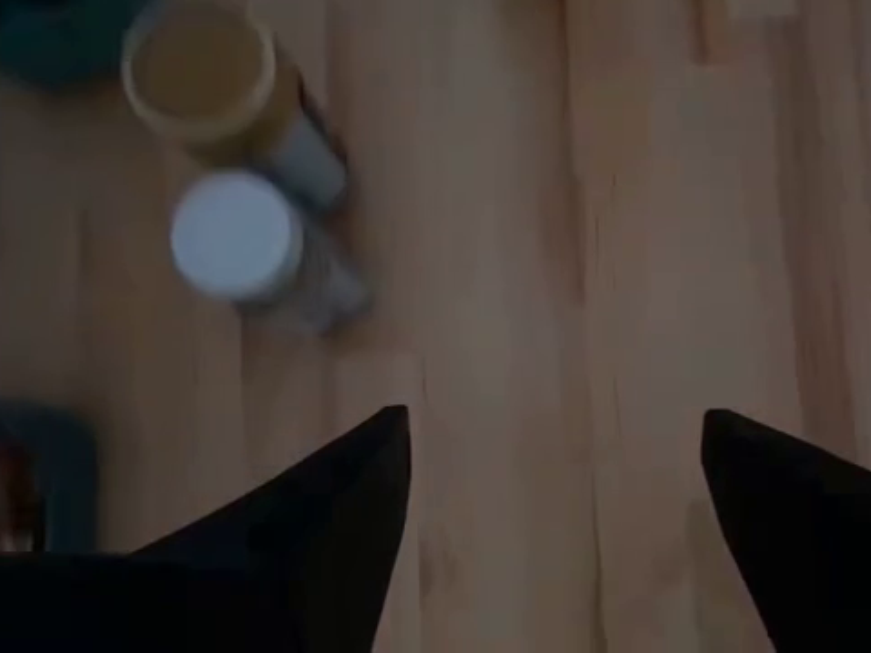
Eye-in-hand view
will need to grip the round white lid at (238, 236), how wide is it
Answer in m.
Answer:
I'd say 0.047 metres.
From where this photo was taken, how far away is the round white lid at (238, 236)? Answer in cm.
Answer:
The round white lid at (238, 236) sits about 21.3 centimetres away.
